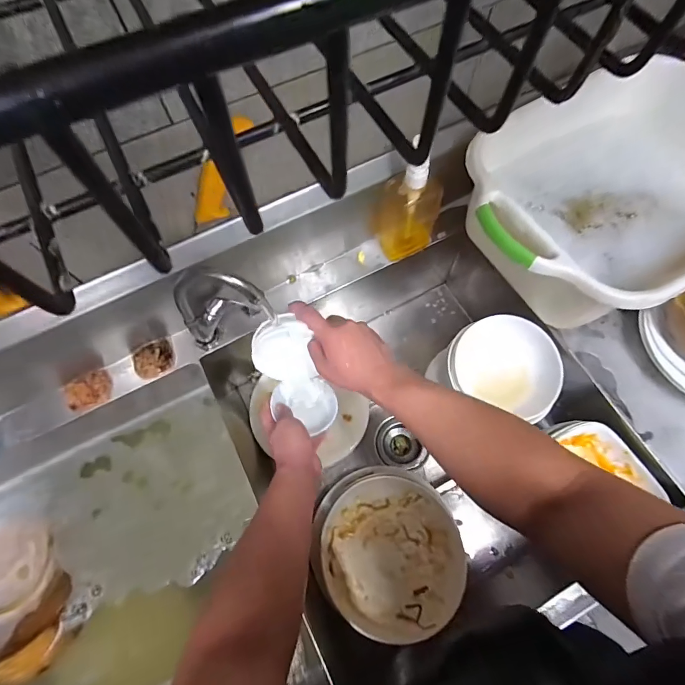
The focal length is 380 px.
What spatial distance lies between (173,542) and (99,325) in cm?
37.6

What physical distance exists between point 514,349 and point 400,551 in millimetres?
391

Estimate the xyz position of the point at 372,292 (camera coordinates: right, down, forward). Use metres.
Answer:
(0.071, -0.116, 0.878)

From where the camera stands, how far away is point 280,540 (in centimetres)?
40.7

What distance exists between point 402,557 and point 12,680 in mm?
616

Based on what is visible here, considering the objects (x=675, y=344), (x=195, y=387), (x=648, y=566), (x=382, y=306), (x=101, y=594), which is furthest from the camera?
(x=382, y=306)

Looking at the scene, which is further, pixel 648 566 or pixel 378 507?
pixel 378 507

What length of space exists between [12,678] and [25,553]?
169 mm

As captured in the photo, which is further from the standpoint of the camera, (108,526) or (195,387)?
(195,387)

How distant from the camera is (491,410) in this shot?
40.0 centimetres

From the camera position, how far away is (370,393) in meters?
0.450

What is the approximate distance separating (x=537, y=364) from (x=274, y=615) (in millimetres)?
539

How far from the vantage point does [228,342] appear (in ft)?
2.162

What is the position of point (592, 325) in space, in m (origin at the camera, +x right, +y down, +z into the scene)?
(0.416, -0.027, 0.626)

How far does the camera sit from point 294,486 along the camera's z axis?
1.571 feet

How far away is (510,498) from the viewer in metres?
0.336

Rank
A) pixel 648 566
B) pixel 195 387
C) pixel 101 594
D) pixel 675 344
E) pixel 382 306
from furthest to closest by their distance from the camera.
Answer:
pixel 382 306
pixel 195 387
pixel 101 594
pixel 675 344
pixel 648 566

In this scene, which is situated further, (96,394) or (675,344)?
(96,394)

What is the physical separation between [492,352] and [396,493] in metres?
0.302

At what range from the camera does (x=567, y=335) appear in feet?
2.018

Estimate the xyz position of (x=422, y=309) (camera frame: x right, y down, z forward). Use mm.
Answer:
(186, -76, 873)

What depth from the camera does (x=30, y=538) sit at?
64.4 cm

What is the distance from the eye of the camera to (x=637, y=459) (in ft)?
1.818
